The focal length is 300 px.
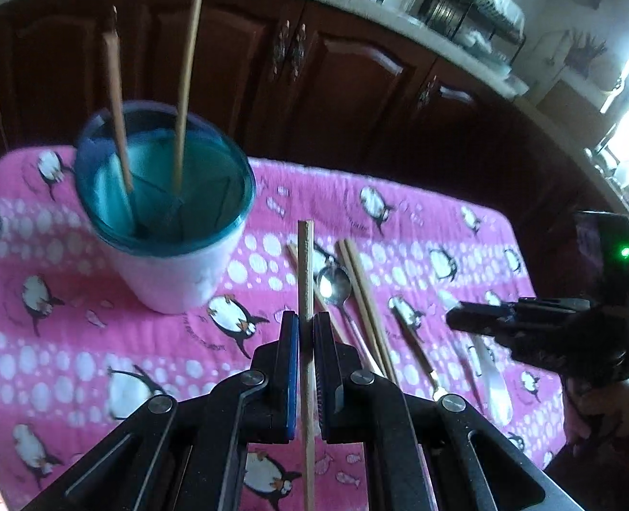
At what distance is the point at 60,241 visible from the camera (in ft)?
0.676

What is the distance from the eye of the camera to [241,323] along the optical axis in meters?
0.247

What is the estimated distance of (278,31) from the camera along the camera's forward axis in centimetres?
51.5

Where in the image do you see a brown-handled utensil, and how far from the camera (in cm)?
[412, 335], 30.4 cm

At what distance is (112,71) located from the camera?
0.419 ft

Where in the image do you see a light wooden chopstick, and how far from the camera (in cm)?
(305, 268), 11.9 cm

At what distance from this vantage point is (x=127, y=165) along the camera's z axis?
0.547 feet

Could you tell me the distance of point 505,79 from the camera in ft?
2.854

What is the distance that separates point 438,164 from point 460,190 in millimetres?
157

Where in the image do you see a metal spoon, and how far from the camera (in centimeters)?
(334, 283), 30.9 centimeters

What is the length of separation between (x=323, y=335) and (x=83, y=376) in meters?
0.202

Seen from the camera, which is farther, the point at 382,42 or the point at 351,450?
the point at 382,42

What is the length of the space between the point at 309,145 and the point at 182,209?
0.675 metres

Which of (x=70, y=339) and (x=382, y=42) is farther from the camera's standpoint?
(x=382, y=42)

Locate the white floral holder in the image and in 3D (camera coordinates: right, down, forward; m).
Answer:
(173, 230), at (-0.104, -0.018, 0.200)

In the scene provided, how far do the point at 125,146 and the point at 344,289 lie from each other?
0.242 metres

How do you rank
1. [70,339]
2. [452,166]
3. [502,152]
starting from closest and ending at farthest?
[70,339]
[502,152]
[452,166]

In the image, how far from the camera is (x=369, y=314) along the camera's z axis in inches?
11.57

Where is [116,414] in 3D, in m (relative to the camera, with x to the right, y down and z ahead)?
(-0.145, 0.119, 0.160)

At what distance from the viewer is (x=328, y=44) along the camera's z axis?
1.865ft

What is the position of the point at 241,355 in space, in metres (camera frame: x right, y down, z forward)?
(-0.059, 0.083, 0.231)
